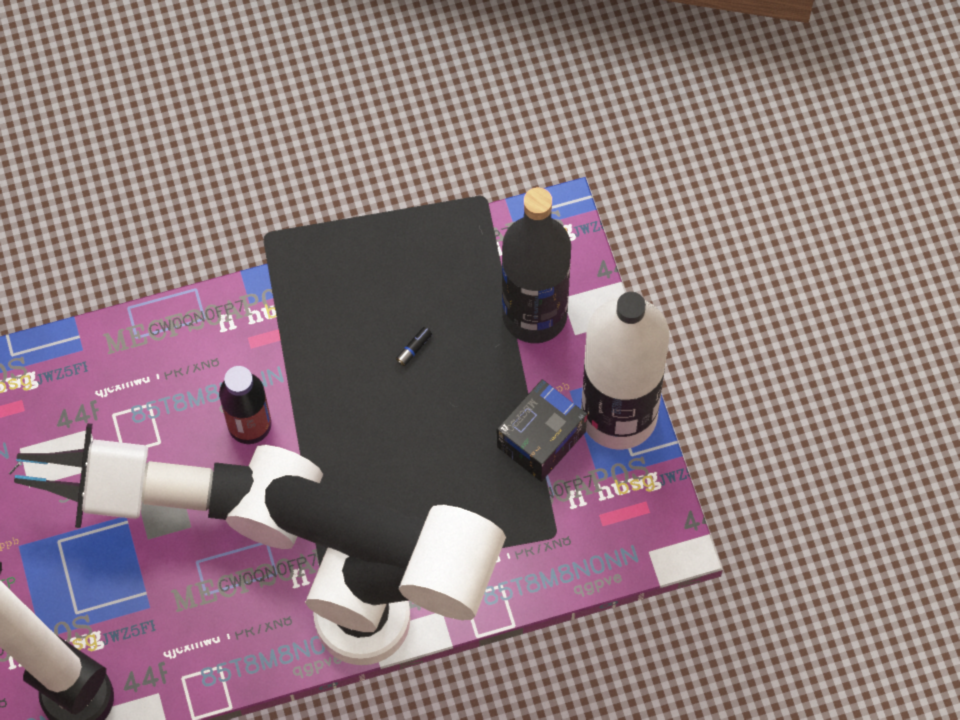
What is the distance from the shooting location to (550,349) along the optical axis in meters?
3.05

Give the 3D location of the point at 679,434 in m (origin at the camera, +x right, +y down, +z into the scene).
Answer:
(0.287, 0.107, 3.799)

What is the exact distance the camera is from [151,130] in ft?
13.10

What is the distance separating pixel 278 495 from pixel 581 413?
0.36 m

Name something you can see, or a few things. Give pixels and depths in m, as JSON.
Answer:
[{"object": "battery", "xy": [414, 346], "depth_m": 3.039}]

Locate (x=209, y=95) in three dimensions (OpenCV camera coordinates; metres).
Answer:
(-0.411, -0.402, 4.015)

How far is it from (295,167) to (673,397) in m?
0.67

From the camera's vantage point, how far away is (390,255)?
3.10 meters

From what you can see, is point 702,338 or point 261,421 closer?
point 261,421

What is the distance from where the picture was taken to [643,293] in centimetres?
388.4

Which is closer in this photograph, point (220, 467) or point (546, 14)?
point (220, 467)

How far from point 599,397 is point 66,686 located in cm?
64.9

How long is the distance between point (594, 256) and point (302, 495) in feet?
1.66

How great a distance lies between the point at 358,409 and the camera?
302.5 cm

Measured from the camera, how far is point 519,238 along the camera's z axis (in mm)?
2858

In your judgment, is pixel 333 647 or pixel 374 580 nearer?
pixel 374 580

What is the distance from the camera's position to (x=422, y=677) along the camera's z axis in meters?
3.67

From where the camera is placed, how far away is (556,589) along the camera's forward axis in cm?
294.3
